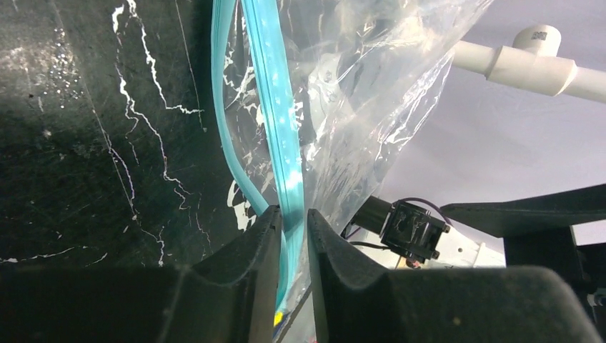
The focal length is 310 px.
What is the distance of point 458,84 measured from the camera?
0.626 metres

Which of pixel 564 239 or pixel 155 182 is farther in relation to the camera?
pixel 564 239

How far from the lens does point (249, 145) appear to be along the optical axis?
0.589 ft

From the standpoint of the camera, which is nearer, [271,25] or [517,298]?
[517,298]

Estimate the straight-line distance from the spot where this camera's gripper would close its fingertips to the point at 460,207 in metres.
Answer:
0.151

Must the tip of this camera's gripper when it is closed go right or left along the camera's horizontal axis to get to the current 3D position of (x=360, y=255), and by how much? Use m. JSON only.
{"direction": "right", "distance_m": 0.020}

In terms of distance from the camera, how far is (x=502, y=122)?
2.034ft

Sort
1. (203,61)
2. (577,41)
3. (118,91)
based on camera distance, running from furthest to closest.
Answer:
(577,41) → (203,61) → (118,91)

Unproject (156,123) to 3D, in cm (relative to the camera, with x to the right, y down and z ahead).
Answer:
(-5.3, -1.9, 11.7)

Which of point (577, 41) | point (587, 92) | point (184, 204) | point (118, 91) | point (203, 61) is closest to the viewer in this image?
point (118, 91)

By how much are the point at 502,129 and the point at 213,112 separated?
0.672 meters

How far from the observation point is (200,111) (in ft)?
0.441

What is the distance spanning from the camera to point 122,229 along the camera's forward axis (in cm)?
12.0

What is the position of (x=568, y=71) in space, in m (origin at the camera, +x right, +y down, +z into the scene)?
(0.242, -0.092, 0.272)

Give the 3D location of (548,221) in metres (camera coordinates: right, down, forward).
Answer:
(0.185, 0.035, 0.225)

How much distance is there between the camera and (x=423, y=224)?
494 millimetres

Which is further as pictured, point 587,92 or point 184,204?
point 587,92

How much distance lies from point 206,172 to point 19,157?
7.9cm

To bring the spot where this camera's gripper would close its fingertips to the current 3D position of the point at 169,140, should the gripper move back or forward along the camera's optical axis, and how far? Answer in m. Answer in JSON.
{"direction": "back", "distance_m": 0.024}

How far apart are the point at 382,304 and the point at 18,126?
97 millimetres

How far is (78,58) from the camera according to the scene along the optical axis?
0.085 metres

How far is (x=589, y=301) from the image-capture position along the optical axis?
0.208m

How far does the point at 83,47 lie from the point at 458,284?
10.4 centimetres

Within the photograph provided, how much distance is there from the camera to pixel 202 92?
132 millimetres

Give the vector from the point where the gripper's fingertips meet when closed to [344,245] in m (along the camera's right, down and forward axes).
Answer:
(0.017, 0.004, -0.056)

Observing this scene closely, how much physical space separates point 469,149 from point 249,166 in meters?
0.648

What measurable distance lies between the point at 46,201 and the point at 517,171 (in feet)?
2.575
